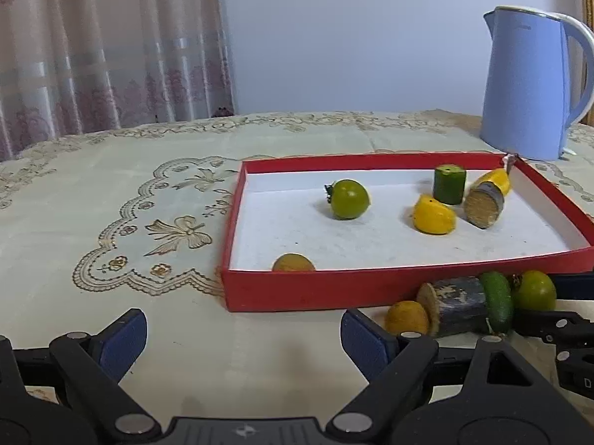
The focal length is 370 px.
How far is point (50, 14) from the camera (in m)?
0.787
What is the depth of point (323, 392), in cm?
17.7
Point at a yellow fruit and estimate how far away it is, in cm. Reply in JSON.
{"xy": [434, 215], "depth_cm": 28.3}
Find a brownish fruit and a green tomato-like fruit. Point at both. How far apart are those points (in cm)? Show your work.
Brownish fruit: at (294, 264), depth ≈ 23.4 cm
Green tomato-like fruit: at (350, 199), depth ≈ 30.8 cm
Gap across the image ≈ 7.5 cm
Depth gap = 30.8 − 23.4 = 7.4 cm
Total distance = √(gap across the image² + depth gap²) = √(7.5² + 7.4²) = 10.5 cm
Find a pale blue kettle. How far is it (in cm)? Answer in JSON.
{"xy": [531, 84], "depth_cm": 39.2}
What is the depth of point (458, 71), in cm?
103.3
